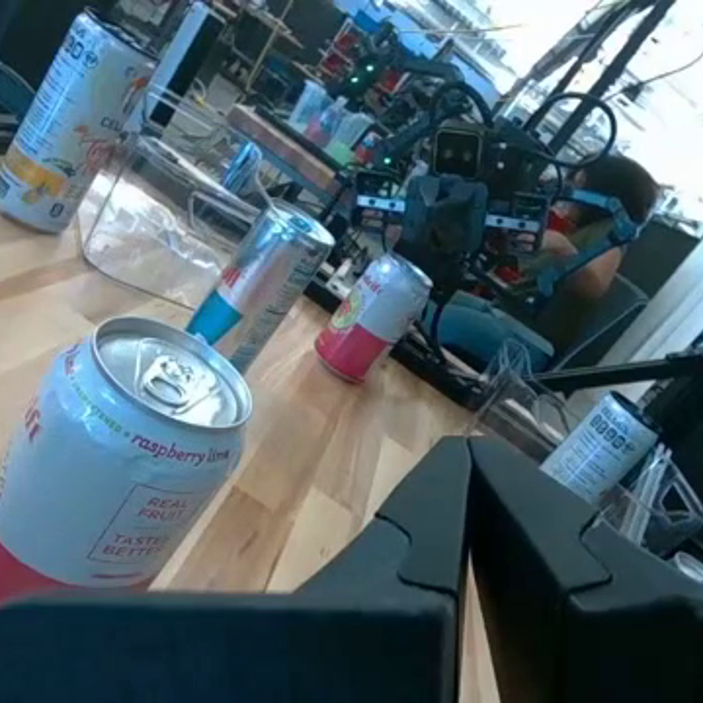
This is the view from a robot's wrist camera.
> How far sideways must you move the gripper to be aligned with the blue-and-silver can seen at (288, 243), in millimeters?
left by 93 mm
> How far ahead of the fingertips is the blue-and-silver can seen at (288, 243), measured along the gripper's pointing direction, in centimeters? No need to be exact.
31 cm
